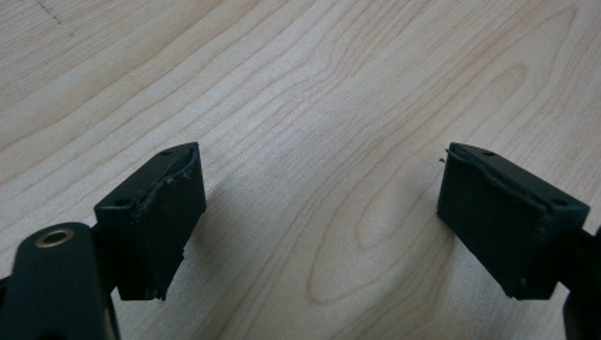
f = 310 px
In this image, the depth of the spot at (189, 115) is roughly 11.5cm.
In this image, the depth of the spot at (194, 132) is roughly 11.2cm.
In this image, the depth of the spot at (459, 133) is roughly 11.2cm.
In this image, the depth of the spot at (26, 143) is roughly 10.9cm.
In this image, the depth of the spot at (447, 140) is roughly 11.1cm.
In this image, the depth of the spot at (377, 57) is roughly 12.8cm.
